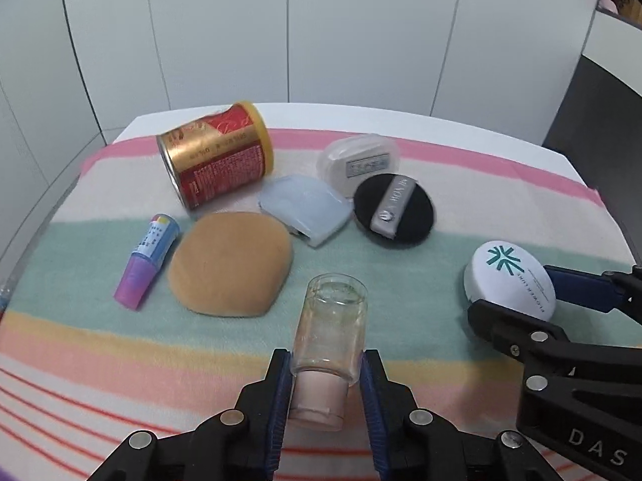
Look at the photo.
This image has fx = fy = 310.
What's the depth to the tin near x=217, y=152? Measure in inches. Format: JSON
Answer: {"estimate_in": 6.0}
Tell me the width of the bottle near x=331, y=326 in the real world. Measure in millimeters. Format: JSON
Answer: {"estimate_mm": 26}
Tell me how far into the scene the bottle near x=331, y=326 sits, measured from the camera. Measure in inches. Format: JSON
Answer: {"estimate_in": 4.5}
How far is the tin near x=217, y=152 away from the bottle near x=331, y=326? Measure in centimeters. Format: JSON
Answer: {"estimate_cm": 11.3}
